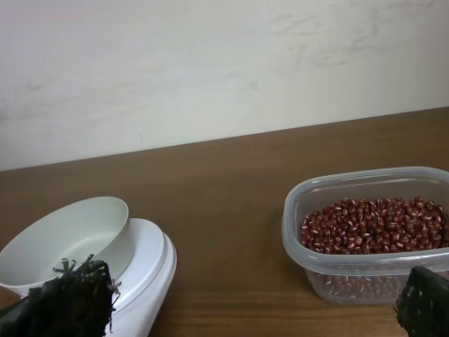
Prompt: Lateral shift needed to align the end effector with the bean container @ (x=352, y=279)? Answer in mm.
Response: right 69 mm

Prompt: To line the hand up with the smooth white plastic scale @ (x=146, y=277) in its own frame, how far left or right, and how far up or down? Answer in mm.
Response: left 110 mm, down 142 mm

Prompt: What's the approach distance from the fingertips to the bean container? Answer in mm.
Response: 104 mm

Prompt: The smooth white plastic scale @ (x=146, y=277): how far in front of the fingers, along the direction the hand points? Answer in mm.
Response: 145 mm

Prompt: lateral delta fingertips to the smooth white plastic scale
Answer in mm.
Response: left 110 mm

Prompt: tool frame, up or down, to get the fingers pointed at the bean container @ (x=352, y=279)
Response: down

